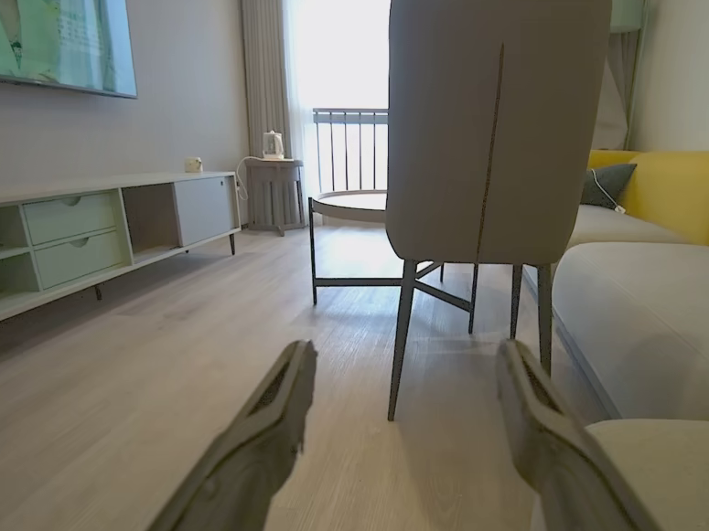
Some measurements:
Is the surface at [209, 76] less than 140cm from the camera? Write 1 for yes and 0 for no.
0
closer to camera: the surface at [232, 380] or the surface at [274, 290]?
The surface at [232, 380].
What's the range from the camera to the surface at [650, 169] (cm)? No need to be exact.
Approx. 218cm.
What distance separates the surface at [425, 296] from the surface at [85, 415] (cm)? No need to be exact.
Approx. 132cm.
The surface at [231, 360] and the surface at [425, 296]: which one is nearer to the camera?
The surface at [231, 360].
